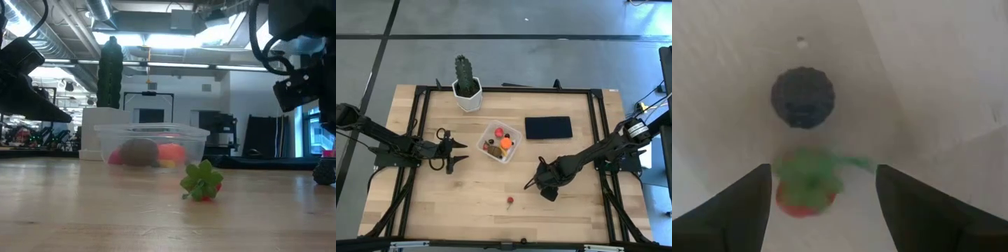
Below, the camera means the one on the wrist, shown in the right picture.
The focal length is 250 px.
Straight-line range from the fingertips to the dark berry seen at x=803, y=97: 4 centimetres.
